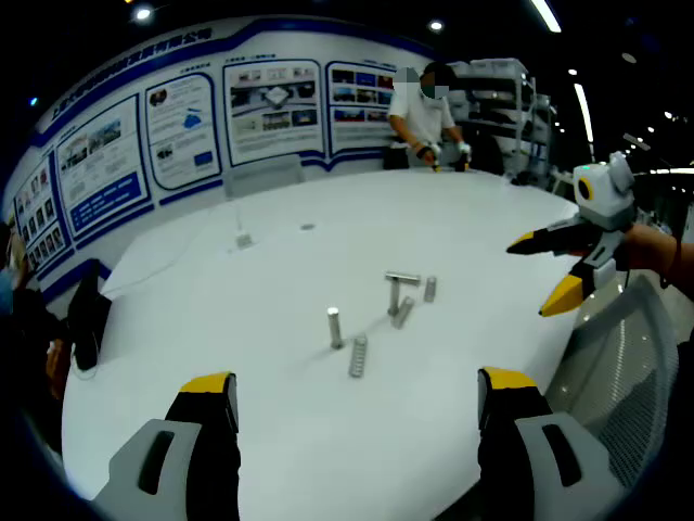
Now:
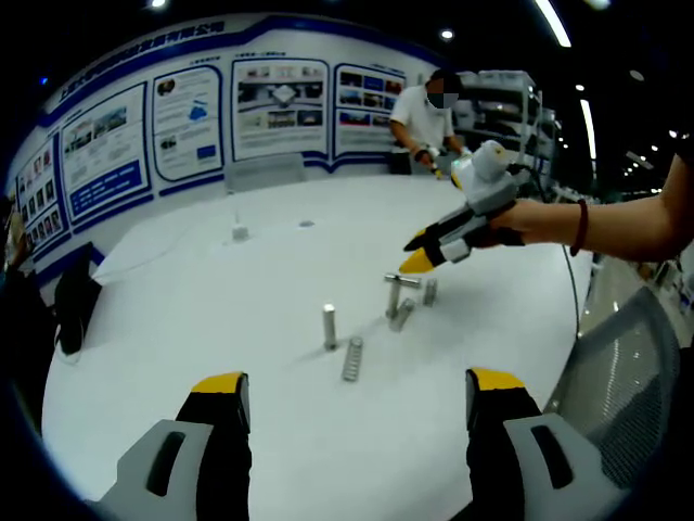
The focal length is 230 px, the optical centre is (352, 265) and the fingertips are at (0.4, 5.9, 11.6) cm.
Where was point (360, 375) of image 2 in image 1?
[365, 371]
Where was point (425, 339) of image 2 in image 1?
[427, 334]
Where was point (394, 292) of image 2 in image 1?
[394, 291]
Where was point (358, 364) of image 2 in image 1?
[363, 361]
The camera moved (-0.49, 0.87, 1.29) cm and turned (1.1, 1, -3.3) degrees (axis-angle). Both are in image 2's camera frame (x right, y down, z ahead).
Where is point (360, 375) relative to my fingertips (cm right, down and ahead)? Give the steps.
In image 1: (365, 371)
Lens distortion: small
Without the rotation = (365, 371) rotated by (-1.1, -1, 3.3) degrees = (355, 377)
Parallax in x = 355 − 360 = -5 px, too small to triangulate
Depth ≈ 22.2 cm
Right of the camera ≈ 0.8 cm
Down from the camera ≈ 11.4 cm
Offset = (right, down, depth) − fingertips = (0.8, 11.4, 22.2) − (0.4, 5.9, 11.6) = (0.4, 5.5, 10.6) cm
Is that point where the fingertips would close? no
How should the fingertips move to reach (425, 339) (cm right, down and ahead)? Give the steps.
In image 1: (427, 334)
Lens distortion: small
Without the rotation = (427, 334) rotated by (-1.1, -1, 3.3) degrees = (419, 343)
Parallax in x = 419 − 425 = -6 px, too small to triangulate
Depth ≈ 26.3 cm
Right of the camera ≈ 9.0 cm
Down from the camera ≈ 9.0 cm
Offset = (right, down, depth) − fingertips = (9.0, 9.0, 26.3) − (0.4, 5.9, 11.6) = (8.6, 3.1, 14.7) cm
Is that point where the fingertips would close? no
